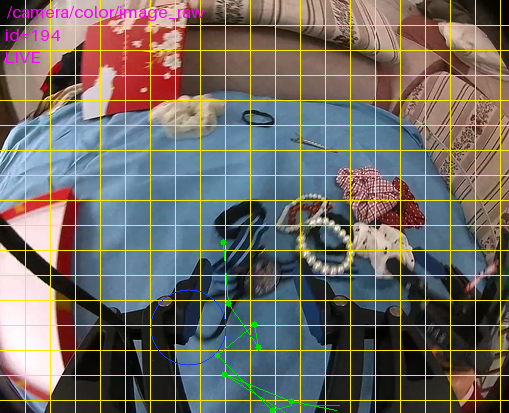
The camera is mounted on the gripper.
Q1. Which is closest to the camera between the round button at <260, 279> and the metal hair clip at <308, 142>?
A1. round button

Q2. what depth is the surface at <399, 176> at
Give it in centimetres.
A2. 30.1

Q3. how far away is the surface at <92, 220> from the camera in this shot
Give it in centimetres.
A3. 17.4

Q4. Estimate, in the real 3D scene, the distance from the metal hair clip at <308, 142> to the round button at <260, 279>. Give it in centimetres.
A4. 23.9

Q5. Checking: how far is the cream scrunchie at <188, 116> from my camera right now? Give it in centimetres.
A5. 26.4

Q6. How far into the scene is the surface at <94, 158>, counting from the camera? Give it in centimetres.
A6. 22.2

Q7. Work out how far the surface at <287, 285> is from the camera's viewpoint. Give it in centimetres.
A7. 17.9

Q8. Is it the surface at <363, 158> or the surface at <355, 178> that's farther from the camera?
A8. surface at <363, 158>

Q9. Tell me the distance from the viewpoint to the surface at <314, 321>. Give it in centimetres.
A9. 7.0

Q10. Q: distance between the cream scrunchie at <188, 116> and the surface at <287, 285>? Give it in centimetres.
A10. 27.2

